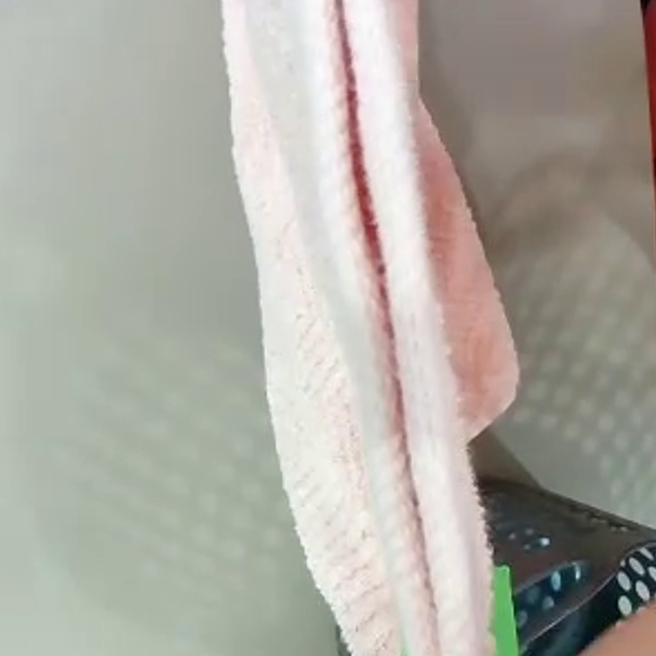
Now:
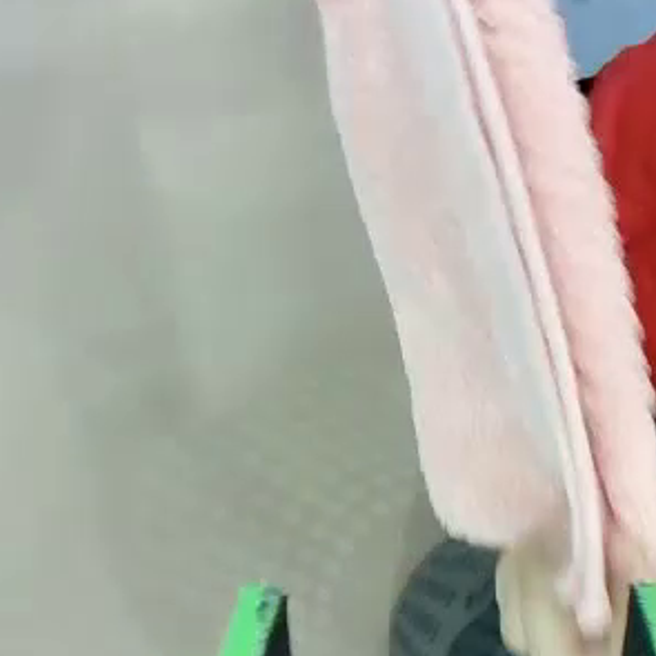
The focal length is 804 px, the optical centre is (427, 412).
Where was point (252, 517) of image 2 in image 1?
[194, 439]
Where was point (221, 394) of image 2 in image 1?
[172, 287]
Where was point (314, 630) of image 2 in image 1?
[253, 575]
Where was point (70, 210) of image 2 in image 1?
[12, 40]
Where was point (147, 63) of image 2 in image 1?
out of view
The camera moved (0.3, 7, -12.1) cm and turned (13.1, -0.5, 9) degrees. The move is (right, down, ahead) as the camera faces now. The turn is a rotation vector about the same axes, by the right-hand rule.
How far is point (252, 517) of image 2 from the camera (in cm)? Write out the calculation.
Match in image 1: (194, 439)
Lens distortion: too large to triangulate
Depth ≈ 58.9 cm
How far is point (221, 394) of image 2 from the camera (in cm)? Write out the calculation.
Match in image 1: (172, 287)
Lens distortion: too large to triangulate
Depth ≈ 58.9 cm
